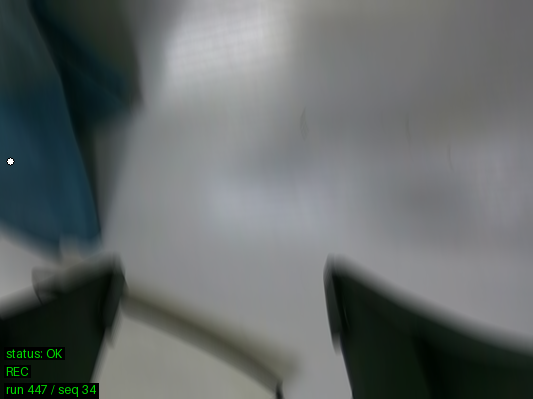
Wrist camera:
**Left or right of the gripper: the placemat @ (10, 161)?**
Left.

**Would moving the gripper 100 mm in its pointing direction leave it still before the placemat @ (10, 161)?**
No.

